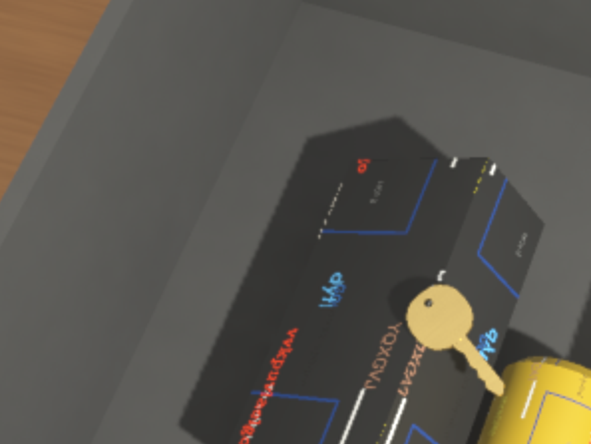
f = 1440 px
At what distance from the camera does the key at pixel x=448, y=329 appear?
632 millimetres.
Estimate the camera's range to point x=146, y=393.
746 millimetres.
Give me the range from the camera to point x=514, y=162.
776 millimetres.
what depth is point x=134, y=291 at
737 millimetres.
depth of point x=482, y=108
795 millimetres.
Tell me how far into the scene point x=106, y=293 sits, measured from the camera.
707 millimetres.
Based on this photo, what's the distance between point x=482, y=108 and the key at pixel x=448, y=329?
201 millimetres.
